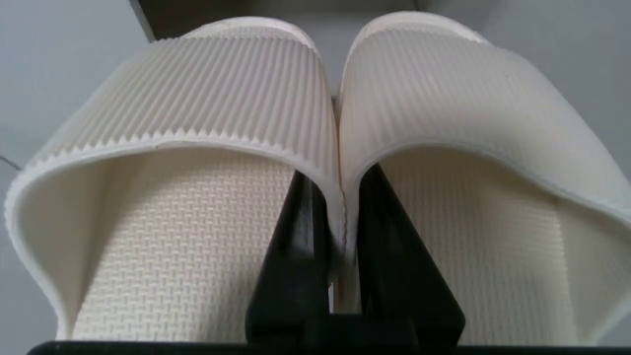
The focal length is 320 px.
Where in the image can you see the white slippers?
(187, 118)

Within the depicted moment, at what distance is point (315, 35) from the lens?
1.478 ft
